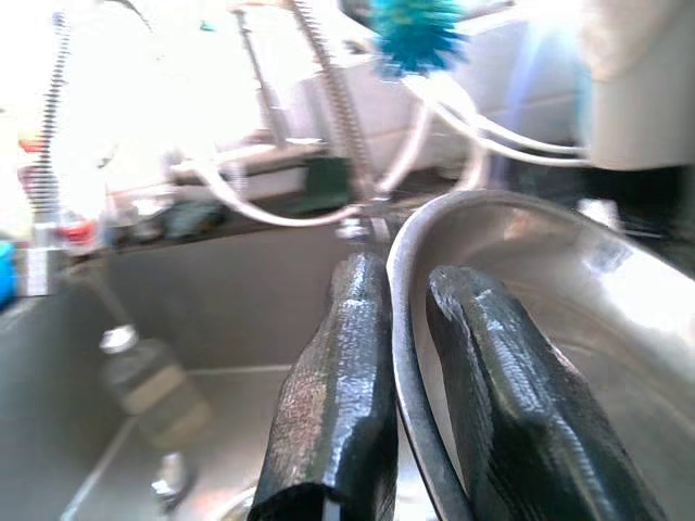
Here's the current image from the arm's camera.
Input: For this image, determine the depth of the large steel bowl at pixel (543, 281).
[A] 60 cm
[B] 18 cm
[C] 33 cm
Output: B
Input: Let me know whether the spot at (390, 356) is farther from the camera than 13 cm.
[A] Yes
[B] No
Output: B
Input: Give me the range from the camera to the spot at (632, 177).
[A] 50 cm
[B] 32 cm
[C] 76 cm
[D] 117 cm
Output: B
